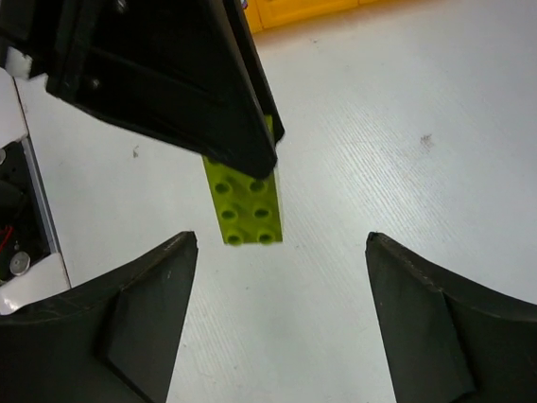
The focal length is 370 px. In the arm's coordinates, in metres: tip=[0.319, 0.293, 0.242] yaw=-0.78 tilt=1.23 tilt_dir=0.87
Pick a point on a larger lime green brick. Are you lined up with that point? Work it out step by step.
Larger lime green brick: at (246, 202)
Where the gripper would land if it went straight down: (337, 292)
Offset right in the image ≈ -0.020 m
Offset up in the image ≈ 0.023 m
Image right, in the arm's axes = (cos(yaw), sin(yaw)) = (cos(-0.78), sin(-0.78)) = (0.711, -0.703)
Image up, in the arm's axes = (-sin(yaw), cos(yaw)) = (0.703, 0.711)
Move = offset right · image right + offset up · image up = -0.020 · (0.711, -0.703) + 0.023 · (0.703, 0.711) = (0.002, 0.030) m
Target = tip + move = (0.319, 0.293) + (0.002, 0.030) = (0.321, 0.323) m
Length of the move = √(0.002² + 0.030²) = 0.030 m
Lined up (within 0.02 m)? 0.030 ≥ 0.02, so no
